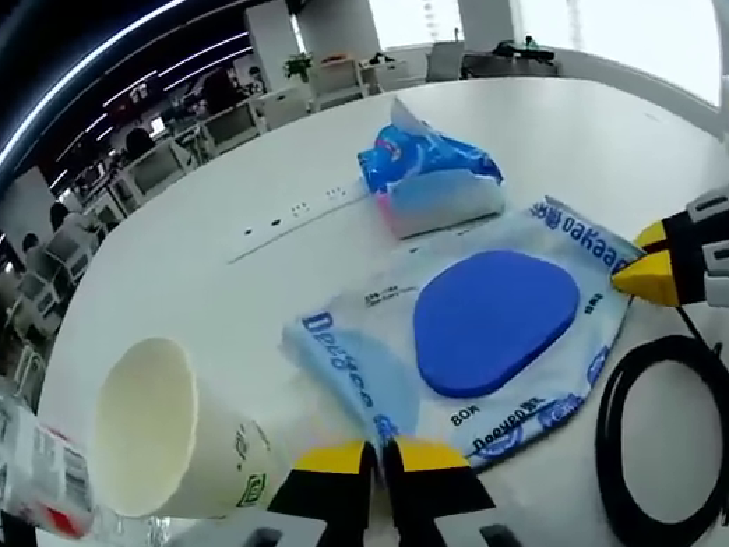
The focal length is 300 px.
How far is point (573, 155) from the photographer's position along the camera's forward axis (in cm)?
30.8

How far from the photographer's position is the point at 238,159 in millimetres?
617

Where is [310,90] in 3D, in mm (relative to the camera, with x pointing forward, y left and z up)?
(2508, 564, 1843)

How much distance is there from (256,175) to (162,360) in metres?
0.443

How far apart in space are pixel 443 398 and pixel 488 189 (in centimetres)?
17.8

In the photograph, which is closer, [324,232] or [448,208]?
[448,208]

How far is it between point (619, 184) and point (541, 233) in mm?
199

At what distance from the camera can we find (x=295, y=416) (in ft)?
0.493

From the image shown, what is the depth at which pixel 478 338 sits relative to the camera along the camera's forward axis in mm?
144

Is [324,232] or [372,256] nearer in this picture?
[372,256]

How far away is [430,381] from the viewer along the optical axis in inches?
5.35

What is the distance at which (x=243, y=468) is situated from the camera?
88 millimetres

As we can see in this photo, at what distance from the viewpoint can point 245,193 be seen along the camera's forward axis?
42.1cm

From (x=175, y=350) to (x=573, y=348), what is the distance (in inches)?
7.43

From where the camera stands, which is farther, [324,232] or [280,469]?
[324,232]

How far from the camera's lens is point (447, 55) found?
2.009 meters

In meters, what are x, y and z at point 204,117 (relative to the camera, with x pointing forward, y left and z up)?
(2.068, 1.424, 1.402)

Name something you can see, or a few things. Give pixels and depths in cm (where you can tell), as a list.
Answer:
- clear plastic bottle (30,473)
- paper cup (169,433)
- flat blue-printed wipes pack (465,356): 13.9 cm
